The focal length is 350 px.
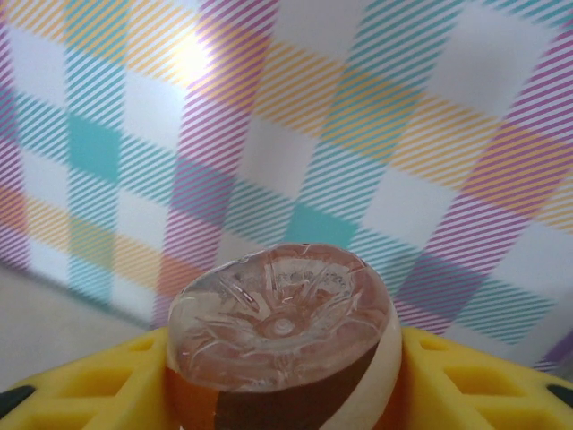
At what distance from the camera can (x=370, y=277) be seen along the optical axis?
90 mm

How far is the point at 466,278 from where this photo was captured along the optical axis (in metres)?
0.454

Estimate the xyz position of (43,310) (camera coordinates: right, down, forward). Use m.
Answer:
(-0.414, 0.163, 0.604)

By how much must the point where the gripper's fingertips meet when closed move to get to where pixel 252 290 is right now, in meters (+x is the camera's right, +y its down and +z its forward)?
(-0.009, -0.015, 0.000)

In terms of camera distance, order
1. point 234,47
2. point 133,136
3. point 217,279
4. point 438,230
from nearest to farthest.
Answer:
point 217,279 → point 234,47 → point 438,230 → point 133,136

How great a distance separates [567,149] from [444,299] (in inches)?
9.00

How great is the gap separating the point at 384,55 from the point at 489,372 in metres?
0.363

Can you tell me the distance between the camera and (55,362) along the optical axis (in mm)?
537

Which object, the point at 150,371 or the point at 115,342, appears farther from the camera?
the point at 115,342

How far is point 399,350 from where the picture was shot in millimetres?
79

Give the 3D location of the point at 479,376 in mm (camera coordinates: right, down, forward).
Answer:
(40, 32, 70)

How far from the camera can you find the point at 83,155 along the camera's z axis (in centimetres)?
52.1

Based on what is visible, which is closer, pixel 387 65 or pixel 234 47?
pixel 387 65

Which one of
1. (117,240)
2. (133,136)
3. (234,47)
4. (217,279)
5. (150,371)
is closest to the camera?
(150,371)

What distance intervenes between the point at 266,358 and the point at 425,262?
1.417 feet

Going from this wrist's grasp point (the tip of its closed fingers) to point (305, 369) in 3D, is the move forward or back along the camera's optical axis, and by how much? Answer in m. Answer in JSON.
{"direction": "back", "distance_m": 0.025}

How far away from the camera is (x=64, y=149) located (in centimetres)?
52.4

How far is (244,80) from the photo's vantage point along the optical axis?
413 millimetres

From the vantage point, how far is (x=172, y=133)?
1.537ft

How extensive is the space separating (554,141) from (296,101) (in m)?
0.276

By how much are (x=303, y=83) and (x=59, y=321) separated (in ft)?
1.830

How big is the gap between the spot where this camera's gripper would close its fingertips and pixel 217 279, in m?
0.027

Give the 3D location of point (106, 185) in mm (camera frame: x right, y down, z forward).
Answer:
(-268, -46, 535)

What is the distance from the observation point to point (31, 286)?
0.637 metres

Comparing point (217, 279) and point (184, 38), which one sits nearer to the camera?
point (217, 279)

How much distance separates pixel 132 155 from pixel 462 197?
43.9 centimetres

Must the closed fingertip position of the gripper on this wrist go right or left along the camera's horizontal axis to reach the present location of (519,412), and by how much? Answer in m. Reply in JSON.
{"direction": "right", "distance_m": 0.038}
